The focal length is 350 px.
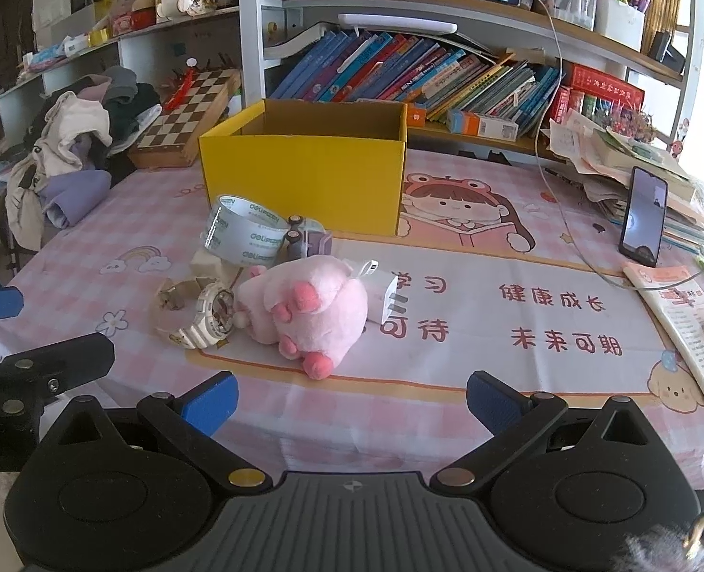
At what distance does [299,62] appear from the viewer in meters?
0.66

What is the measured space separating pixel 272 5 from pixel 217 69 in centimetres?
19.9

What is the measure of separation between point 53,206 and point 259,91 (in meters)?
0.46

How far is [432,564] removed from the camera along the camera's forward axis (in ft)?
0.12

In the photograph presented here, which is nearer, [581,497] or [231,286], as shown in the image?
[581,497]

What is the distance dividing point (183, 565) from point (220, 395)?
3.12 inches

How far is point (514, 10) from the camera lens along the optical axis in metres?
0.46

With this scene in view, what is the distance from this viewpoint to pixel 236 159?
1.228 feet

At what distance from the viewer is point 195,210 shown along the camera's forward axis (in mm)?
462

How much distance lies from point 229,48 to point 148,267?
2.638 feet

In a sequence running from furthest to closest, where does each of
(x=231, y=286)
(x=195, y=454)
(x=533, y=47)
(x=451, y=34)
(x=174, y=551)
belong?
(x=533, y=47) > (x=451, y=34) > (x=231, y=286) > (x=195, y=454) > (x=174, y=551)

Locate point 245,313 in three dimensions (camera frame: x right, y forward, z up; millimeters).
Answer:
(-83, 268, -21)

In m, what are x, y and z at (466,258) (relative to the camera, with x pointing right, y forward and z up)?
(0.132, 0.392, 0.032)

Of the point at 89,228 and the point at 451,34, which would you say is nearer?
the point at 89,228

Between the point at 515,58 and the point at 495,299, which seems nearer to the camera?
the point at 495,299

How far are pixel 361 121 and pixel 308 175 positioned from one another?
0.21m

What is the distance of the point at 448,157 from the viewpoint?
0.64 metres

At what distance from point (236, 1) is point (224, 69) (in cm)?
17.8

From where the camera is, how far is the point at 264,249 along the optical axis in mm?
327

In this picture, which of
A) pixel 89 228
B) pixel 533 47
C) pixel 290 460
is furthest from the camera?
pixel 533 47

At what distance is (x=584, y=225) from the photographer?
0.47m

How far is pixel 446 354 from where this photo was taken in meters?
0.29

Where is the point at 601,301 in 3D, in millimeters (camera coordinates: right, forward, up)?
(293, 342, -17)
